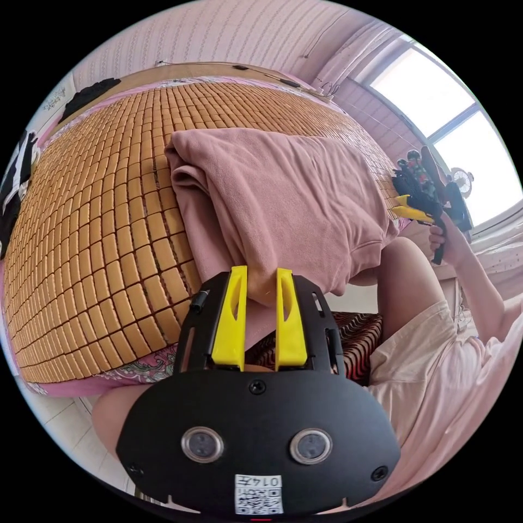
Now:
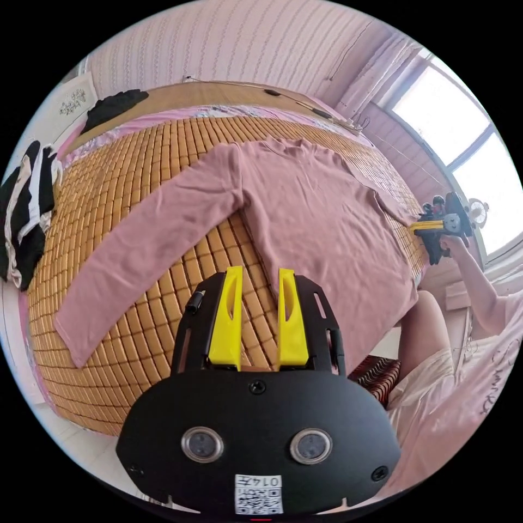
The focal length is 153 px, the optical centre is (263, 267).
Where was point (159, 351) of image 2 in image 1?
[66, 260]
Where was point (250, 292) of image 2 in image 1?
[152, 191]
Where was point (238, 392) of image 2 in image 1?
on the gripper
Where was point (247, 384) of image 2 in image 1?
on the gripper
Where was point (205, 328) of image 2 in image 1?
on the gripper
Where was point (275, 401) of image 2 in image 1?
on the gripper
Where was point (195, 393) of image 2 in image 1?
on the gripper
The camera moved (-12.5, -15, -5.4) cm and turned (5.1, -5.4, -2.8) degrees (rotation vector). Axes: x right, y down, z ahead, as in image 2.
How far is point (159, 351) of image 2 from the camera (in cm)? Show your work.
In image 1: (66, 260)
Lens distortion: too large to triangulate
Estimated depth ≈ 19.3 cm
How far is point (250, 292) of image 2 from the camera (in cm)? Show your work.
In image 1: (152, 191)
Lens distortion: too large to triangulate
Estimated depth ≈ 26.2 cm
